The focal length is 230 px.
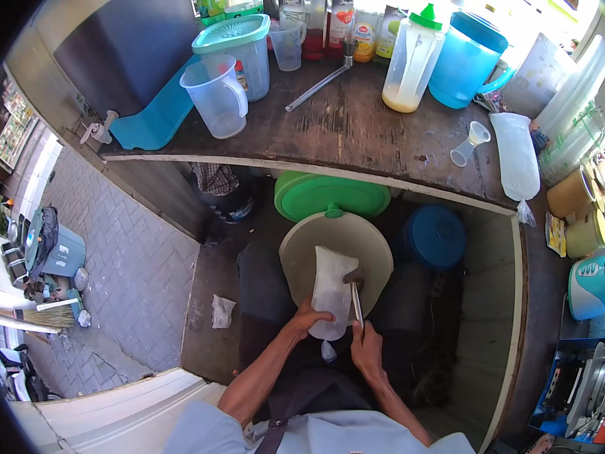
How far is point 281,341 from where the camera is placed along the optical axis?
17.95 inches

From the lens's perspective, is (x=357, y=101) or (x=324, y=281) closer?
(x=357, y=101)

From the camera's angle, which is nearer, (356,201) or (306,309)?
(306,309)

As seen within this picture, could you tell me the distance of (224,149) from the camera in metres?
0.386

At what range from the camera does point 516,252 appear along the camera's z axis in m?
0.327

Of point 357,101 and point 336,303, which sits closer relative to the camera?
point 357,101

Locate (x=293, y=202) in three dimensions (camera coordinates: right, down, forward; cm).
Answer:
(-2.7, -7.0, 67.7)

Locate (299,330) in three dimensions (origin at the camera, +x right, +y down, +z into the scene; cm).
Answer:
(-1.0, 22.9, 48.4)

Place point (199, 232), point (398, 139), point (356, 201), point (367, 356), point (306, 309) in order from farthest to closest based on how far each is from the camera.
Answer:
point (199, 232) → point (356, 201) → point (306, 309) → point (367, 356) → point (398, 139)

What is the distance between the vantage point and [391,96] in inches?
14.59

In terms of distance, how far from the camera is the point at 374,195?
0.641 metres

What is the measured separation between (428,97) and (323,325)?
0.585m

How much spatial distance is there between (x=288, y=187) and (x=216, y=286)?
0.778m

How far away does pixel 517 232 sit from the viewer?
33.0 centimetres

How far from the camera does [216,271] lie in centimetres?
116.1

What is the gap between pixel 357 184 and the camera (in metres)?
0.580

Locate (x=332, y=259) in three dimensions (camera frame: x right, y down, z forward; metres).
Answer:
(0.072, 0.078, 0.551)

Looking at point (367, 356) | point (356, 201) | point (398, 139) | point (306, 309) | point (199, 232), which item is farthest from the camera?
point (199, 232)

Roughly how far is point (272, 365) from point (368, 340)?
20.5 centimetres

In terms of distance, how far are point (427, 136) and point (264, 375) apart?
1.841ft

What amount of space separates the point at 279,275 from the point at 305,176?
25.8 cm

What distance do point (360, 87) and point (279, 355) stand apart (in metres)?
0.597

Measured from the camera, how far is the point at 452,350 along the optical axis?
0.918 metres
